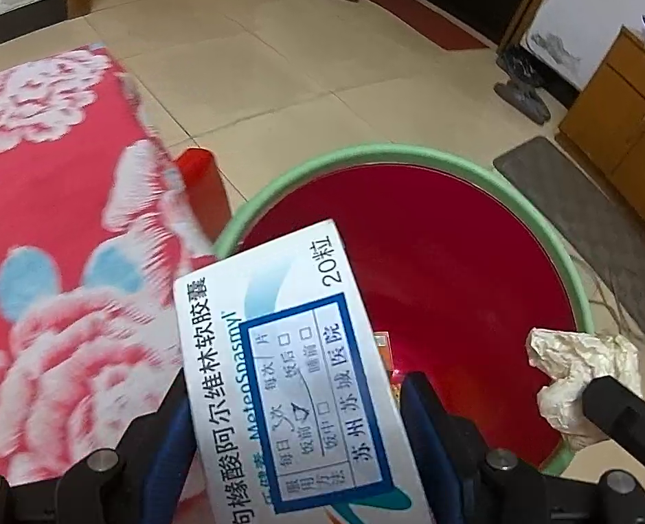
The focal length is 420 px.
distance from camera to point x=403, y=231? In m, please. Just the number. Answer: 0.333
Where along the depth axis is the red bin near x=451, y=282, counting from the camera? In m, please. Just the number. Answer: 0.350
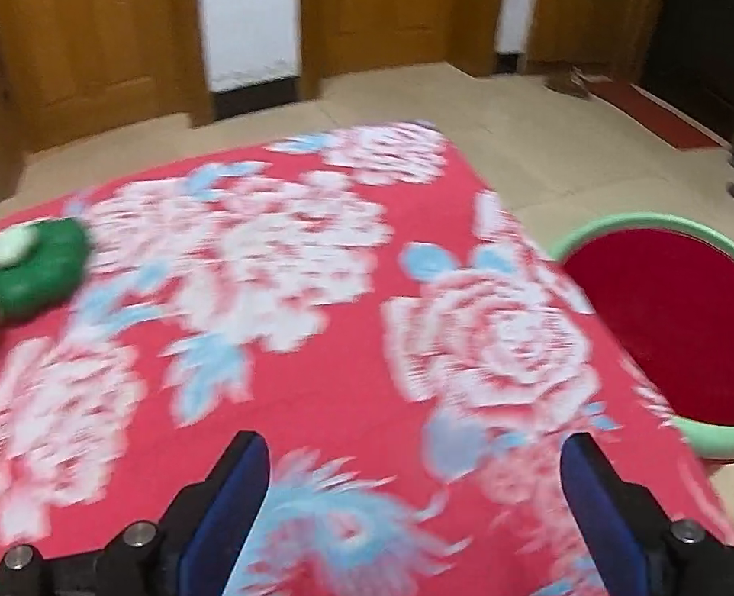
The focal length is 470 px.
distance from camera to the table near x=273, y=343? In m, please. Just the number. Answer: 0.252
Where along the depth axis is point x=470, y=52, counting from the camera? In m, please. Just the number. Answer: 2.049
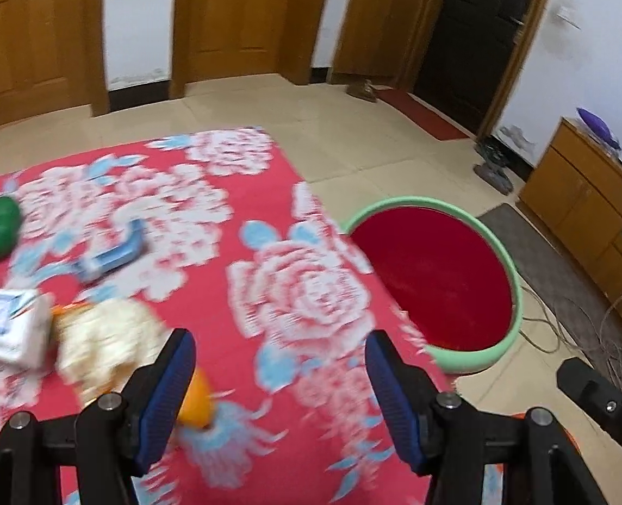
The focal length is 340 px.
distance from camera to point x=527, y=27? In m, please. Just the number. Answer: 1.490
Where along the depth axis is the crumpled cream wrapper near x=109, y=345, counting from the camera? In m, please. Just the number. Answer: 0.144
